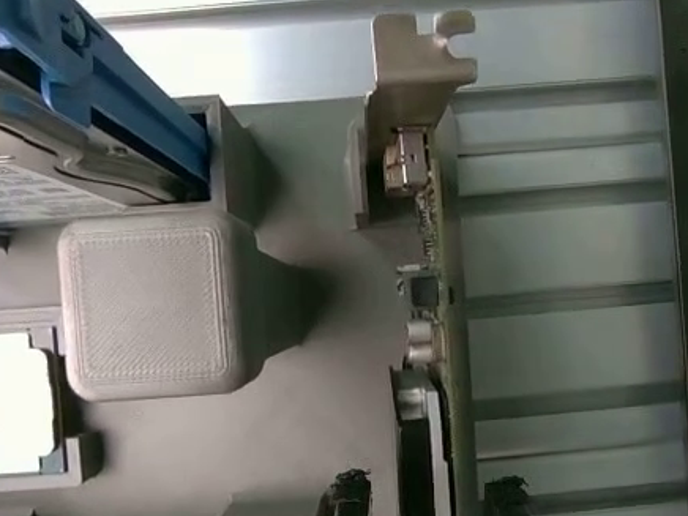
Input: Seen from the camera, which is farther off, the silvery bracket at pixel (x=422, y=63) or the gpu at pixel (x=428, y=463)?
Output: The gpu is more distant.
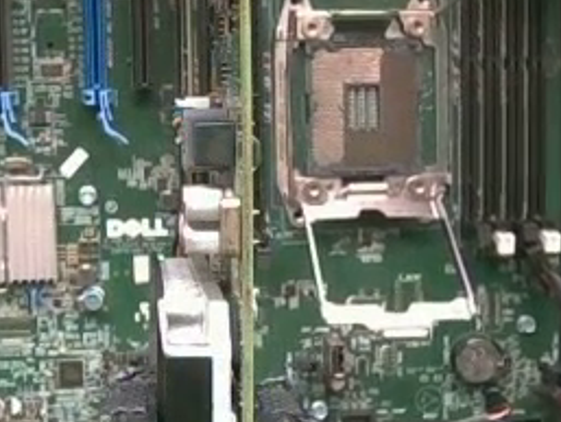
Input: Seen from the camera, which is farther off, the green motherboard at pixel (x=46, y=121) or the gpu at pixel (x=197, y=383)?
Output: The green motherboard is more distant.
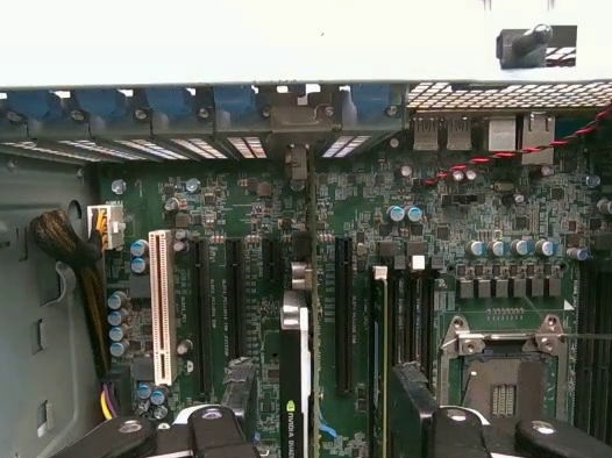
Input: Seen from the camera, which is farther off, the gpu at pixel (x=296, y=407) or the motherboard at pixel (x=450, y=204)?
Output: The motherboard is more distant.
